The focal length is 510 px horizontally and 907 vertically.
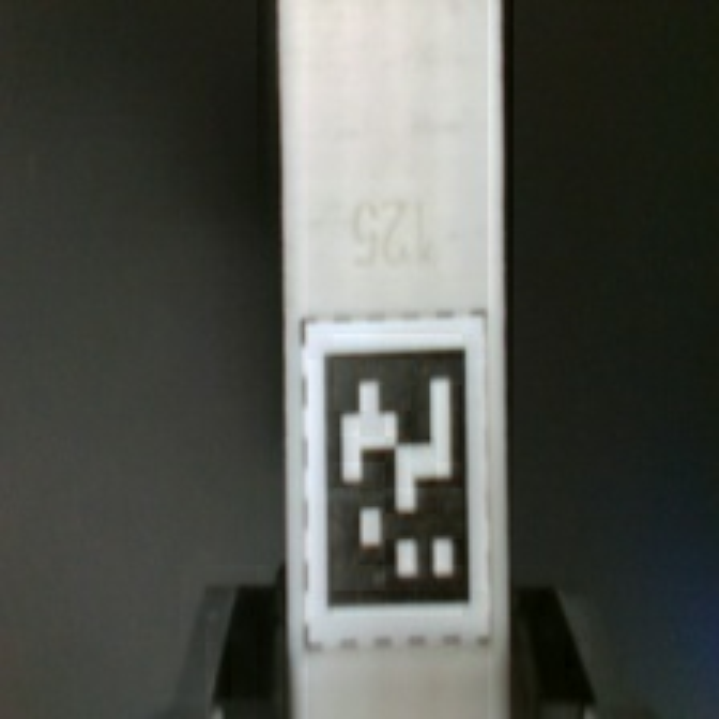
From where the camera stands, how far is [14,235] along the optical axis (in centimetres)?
9.9

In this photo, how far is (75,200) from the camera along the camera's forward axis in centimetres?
10.0

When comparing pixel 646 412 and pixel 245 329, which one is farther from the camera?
pixel 646 412

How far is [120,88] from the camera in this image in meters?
0.098

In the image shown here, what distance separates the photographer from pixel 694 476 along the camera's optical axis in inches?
6.82

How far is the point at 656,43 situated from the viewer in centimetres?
13.1

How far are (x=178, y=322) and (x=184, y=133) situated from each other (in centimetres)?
2.3

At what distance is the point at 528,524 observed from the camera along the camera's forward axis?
0.509ft

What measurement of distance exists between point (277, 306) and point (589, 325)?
8.8 cm

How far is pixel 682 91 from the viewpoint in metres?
0.136

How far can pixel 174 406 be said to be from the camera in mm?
115

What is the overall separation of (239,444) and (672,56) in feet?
0.409

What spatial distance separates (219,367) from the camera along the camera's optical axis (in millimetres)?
116

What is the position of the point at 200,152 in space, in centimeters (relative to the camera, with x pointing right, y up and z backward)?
(-3.4, 2.3, -10.5)

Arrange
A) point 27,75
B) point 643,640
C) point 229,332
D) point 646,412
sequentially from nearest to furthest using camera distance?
1. point 27,75
2. point 229,332
3. point 646,412
4. point 643,640

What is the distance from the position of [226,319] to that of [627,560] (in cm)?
14.1

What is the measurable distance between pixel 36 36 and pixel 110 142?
0.051 ft

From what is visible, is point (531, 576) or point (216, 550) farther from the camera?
point (531, 576)

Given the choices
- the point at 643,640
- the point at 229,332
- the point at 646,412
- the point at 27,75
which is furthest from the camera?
the point at 643,640

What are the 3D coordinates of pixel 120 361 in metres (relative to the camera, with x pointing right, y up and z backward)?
(-0.053, -0.001, -0.110)

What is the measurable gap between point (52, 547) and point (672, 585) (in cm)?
19.5

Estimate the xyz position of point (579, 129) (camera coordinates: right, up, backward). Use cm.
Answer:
(5.5, 3.2, -13.0)

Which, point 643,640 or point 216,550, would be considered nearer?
point 216,550
